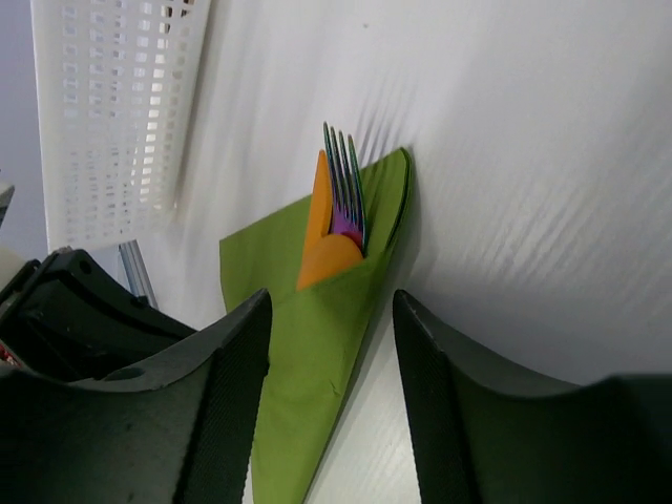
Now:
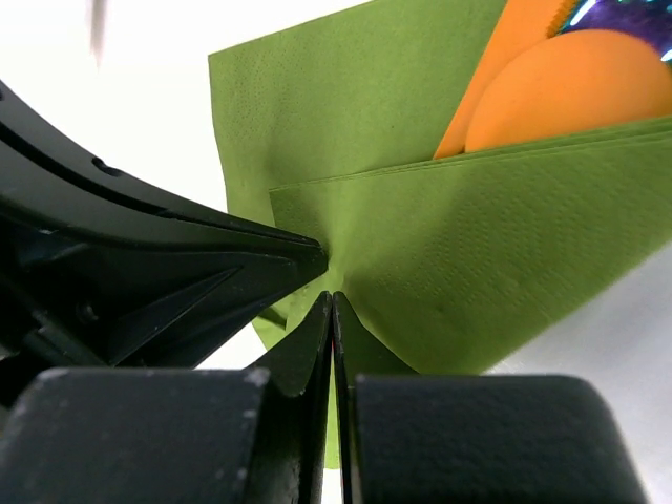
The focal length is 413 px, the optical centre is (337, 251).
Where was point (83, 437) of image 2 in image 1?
on the gripper
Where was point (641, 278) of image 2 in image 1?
[351, 419]
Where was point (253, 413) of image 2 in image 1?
on the gripper
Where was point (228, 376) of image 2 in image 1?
on the gripper
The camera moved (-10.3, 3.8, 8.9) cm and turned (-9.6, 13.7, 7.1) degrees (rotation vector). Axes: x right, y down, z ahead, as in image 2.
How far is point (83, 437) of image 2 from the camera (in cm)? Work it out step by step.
In image 1: it moves with the camera, so can't triangulate
Depth by eye ≈ 3.0 cm
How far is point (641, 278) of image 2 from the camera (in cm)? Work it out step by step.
In image 1: (351, 419)
Lens distortion: small
With the camera's turn undone = (351, 419) rotated by (9.6, -13.7, -7.1) degrees = (269, 348)
Disparity in x = 269 - 641 = -372 px
Pixels from centre = 269 - 337 = -68 px
Depth = (focal length × move right - pixels from centre × move ahead) / disparity = (413 × (-10.3) - (-68) × 8.9) / (-372) = (-4253.9 - (-605.2)) / (-372) = -3648.7 / (-372) = 9.8 cm
